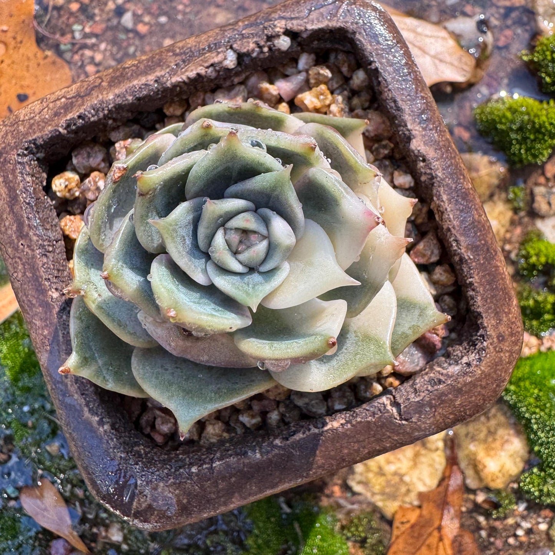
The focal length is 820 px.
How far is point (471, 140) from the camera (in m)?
0.225
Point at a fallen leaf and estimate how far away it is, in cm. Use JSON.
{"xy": [434, 49], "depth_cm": 21.9}
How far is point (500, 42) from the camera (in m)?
0.226
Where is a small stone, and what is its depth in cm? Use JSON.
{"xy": [401, 474], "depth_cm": 21.8}
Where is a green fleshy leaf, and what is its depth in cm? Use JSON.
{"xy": [194, 384], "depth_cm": 15.8}
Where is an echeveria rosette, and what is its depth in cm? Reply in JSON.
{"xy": [243, 262], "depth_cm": 14.4}
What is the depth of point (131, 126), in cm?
18.3
